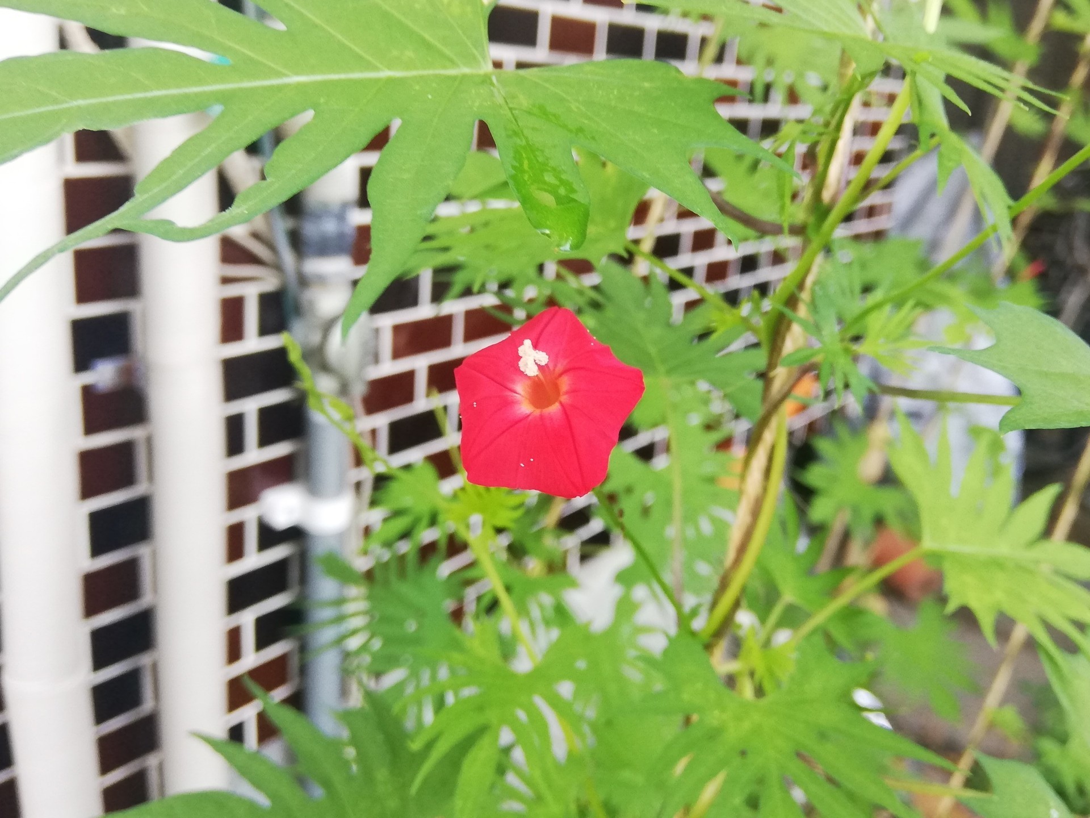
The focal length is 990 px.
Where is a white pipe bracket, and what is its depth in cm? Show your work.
Location: (306, 509)
Edges: (258, 504), (353, 515)
Span in pixels = √((353 - 258)² + (515 - 504)²) = 96 px
True span ≈ 8.3 cm
Depth = focal length × true span / span in pixels = 990 × 8.3 / 96 = 85.6 cm
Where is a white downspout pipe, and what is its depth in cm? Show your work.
Location: (188, 469)
Edges: (177, 120), (193, 785)
Span in pixels = √((193 - 177)² + (785 - 120)²) = 665 px
True span ≈ 50.4 cm
Depth = focal length × true span / span in pixels = 990 × 50.4 / 665 = 75.0 cm
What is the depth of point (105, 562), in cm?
77.3
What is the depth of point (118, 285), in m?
0.724
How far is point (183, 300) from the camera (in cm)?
70.8
